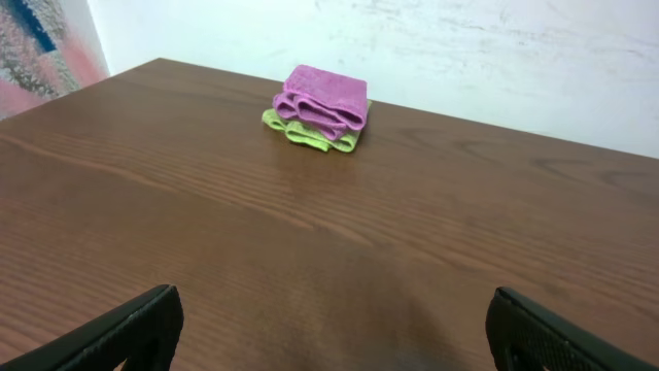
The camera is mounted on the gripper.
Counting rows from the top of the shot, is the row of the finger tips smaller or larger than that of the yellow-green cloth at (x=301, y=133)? Larger.
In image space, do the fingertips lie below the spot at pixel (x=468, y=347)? No.
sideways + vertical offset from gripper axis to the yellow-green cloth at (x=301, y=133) Left 4.1 centimeters, down 6.0 centimeters.
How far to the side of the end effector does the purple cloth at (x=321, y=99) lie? Left 1.3 centimeters.
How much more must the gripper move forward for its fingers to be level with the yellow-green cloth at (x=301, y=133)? ~35.6 centimeters.
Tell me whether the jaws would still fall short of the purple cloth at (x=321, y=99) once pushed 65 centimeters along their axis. No.
